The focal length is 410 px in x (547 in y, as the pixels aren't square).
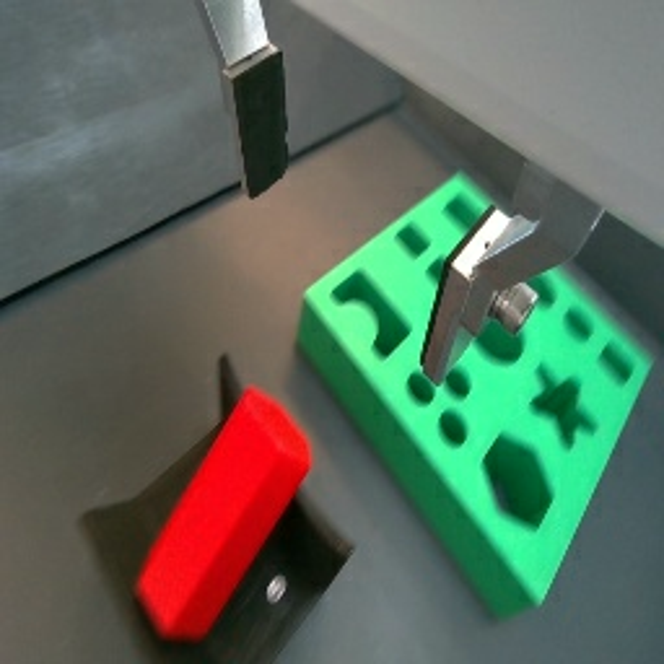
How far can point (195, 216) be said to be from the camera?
1.333 feet

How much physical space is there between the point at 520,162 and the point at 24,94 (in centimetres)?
51.2

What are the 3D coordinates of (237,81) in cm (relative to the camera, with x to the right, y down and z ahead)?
(-3.0, -6.4, 13.7)

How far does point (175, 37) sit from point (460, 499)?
39.9 cm

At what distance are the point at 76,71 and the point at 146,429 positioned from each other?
23.8cm

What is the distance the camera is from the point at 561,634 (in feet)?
0.959

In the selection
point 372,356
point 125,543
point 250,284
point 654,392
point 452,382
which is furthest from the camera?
point 654,392

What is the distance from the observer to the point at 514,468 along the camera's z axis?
1.036ft

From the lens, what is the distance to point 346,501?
30.7 cm

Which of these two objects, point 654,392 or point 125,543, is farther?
point 654,392

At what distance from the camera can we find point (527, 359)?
0.339m

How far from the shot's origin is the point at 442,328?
122 mm

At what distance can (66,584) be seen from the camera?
24.9 cm

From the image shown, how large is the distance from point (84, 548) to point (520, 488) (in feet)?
1.031

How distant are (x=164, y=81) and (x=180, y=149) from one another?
0.157 feet

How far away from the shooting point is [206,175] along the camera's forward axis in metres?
0.410

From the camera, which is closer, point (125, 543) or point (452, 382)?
point (125, 543)

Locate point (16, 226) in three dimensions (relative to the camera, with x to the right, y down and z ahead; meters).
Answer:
(-0.246, -0.063, 0.320)

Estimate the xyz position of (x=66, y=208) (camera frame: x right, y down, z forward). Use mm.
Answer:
(-219, -78, 339)

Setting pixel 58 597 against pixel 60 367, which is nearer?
pixel 58 597

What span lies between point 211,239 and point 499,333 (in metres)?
0.282

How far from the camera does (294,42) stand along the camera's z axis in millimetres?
468

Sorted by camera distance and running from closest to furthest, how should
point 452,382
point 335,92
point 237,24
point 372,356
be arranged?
point 237,24, point 372,356, point 452,382, point 335,92
